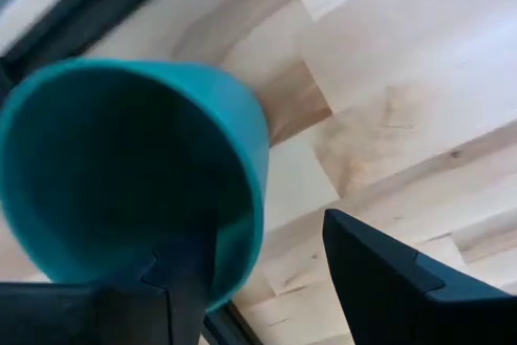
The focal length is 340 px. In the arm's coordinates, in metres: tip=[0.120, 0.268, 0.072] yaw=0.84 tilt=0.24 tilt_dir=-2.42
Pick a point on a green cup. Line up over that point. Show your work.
Green cup: pixel (162, 154)
Going straight down, the gripper lands at: (291, 155)
Error right in the picture: about -0.066 m
Error up in the picture: about 0.001 m
Picture right, in the arm's axes = (cos(yaw), sin(yaw)) = (cos(0.84), sin(0.84)) = (0.667, 0.745)
Picture up, in the arm's axes = (-sin(yaw), cos(yaw)) = (-0.745, 0.667)
Move = error right * picture right + error up * picture up = -0.066 * (0.667, 0.745) + 0.001 * (-0.745, 0.667) = (-0.045, -0.049) m
New position = tip + move = (0.120, 0.268) + (-0.045, -0.049) = (0.075, 0.219) m
Distance to move = sqrt((-0.045)^2 + (-0.049)^2) = 0.067 m
Lined up already (within 0.02 m)? 0.067 >= 0.02, so no
